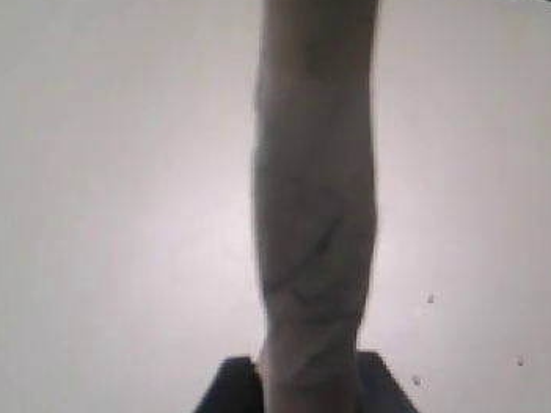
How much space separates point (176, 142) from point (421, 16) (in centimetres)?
34.8

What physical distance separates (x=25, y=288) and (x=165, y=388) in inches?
3.25

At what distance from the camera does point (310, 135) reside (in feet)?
0.250

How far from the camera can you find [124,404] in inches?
12.21

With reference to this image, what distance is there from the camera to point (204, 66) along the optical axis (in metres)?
0.553

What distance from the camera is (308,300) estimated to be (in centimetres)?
8.4

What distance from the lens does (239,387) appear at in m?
0.104

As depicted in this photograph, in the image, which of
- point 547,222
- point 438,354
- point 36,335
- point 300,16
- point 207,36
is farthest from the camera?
point 207,36

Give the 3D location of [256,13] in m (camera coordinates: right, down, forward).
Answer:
(-0.016, -0.162, 0.648)

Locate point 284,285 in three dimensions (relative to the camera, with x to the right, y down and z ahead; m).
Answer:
(0.001, 0.009, 0.085)

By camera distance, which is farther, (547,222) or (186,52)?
(186,52)

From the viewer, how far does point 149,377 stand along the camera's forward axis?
323mm

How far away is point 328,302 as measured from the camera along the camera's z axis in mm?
84

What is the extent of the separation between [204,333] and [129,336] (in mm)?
33

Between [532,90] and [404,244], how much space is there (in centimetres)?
27.5

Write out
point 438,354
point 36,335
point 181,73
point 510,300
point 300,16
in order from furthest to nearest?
point 181,73, point 510,300, point 438,354, point 36,335, point 300,16

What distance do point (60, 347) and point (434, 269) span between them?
0.660 feet

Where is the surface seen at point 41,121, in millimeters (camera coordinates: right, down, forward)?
(-137, -50, 458)

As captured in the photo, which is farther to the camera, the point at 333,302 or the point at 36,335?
the point at 36,335

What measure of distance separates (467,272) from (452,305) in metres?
0.032

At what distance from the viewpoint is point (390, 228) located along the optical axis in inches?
17.35

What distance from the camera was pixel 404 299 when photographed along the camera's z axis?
1.296 ft

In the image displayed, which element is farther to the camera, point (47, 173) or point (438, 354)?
point (47, 173)
